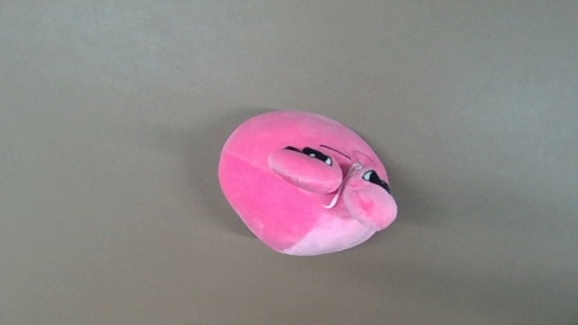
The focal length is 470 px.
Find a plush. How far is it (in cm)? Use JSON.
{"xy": [302, 179], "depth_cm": 38.2}
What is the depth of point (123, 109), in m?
0.554
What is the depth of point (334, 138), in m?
0.461
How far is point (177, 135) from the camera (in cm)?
56.0
